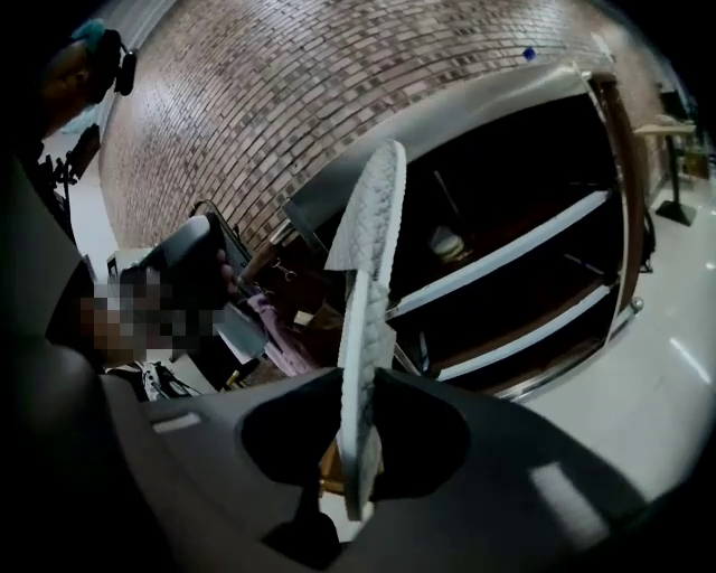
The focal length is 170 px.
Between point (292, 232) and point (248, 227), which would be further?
point (248, 227)

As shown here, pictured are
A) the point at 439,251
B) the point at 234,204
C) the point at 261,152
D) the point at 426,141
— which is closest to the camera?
the point at 426,141

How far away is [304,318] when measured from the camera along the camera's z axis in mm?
375

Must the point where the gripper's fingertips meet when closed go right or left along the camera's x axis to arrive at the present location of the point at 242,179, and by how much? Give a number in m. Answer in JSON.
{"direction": "left", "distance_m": 0.606}

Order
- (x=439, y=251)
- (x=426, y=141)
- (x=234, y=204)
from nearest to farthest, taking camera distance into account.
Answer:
(x=426, y=141) → (x=439, y=251) → (x=234, y=204)

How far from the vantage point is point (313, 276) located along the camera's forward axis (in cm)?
38.0

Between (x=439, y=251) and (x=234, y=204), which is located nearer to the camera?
(x=439, y=251)

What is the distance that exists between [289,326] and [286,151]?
2.499 feet

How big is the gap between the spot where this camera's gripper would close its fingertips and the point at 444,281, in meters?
0.299

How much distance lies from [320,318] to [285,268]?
0.141m

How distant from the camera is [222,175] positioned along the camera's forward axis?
684mm

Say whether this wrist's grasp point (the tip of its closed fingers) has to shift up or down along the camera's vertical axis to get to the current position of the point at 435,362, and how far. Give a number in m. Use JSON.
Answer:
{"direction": "down", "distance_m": 0.206}

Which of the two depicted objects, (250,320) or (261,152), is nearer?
(250,320)

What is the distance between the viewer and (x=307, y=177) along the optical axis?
2.195 ft

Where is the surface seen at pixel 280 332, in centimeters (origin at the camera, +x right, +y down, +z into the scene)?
(-30.3, 18.0, 59.4)

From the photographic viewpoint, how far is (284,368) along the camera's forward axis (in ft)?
2.367

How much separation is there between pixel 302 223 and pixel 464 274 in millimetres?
336

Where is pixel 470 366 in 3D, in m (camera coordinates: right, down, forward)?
(0.324, 0.239, 0.420)

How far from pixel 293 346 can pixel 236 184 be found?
87.5 cm

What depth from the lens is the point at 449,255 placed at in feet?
1.279

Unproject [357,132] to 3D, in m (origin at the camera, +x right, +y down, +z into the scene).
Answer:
(-0.012, -0.641, 0.568)

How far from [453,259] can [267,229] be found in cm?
84.9

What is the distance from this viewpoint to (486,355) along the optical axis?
412 millimetres

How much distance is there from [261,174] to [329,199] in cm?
71.8

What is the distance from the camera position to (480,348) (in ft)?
1.441

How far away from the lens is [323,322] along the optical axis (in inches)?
14.89

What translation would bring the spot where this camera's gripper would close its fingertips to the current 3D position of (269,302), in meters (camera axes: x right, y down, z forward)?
(-0.358, 0.017, 0.522)
